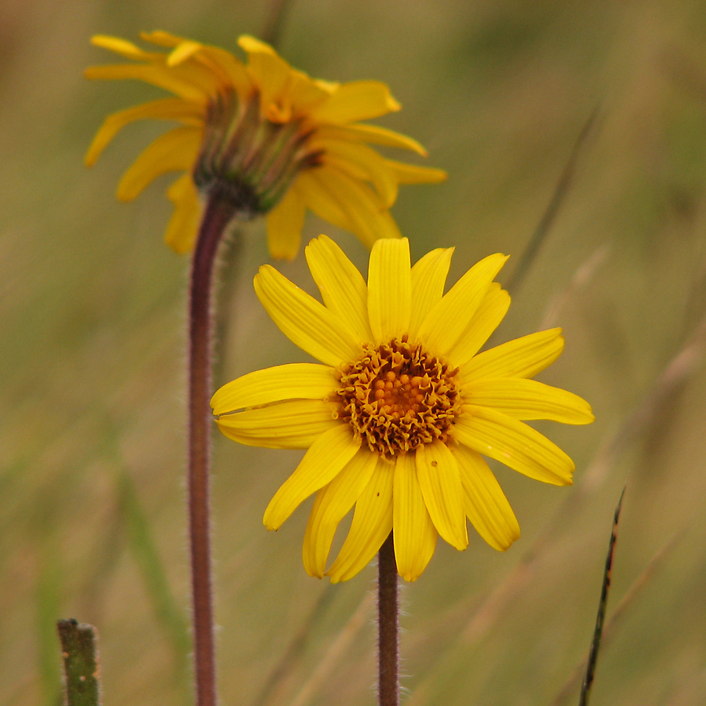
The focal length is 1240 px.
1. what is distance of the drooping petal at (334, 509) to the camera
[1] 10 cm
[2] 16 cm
2
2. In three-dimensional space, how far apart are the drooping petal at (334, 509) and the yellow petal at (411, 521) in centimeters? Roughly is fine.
1 cm
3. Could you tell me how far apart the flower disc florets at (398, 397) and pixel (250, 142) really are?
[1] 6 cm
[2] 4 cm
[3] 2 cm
1
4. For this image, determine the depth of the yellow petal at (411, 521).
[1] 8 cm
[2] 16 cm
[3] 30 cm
2
